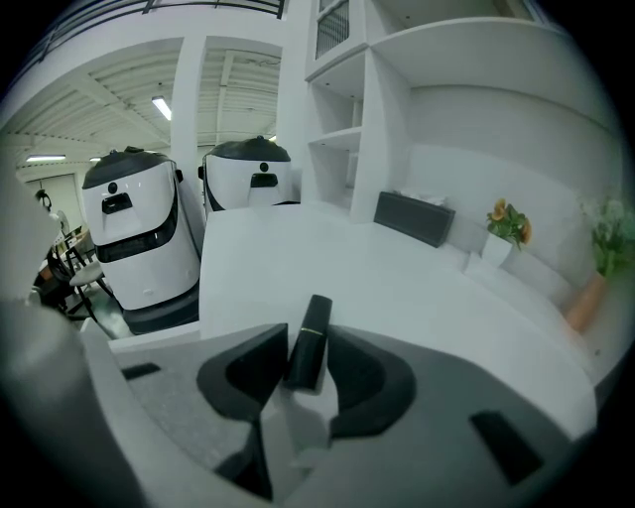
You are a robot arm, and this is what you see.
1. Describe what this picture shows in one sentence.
A gripper holds a small black tube over a white table with flowers and a dark box near the wall, while two white-and-black robot-like machines stand in the background.
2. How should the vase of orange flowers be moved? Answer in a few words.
Hold the vase gently, keeping it upright.
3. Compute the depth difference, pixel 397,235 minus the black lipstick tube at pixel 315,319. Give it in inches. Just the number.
9.5
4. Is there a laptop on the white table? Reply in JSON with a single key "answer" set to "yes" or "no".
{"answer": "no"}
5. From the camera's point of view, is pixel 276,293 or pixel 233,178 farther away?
pixel 233,178
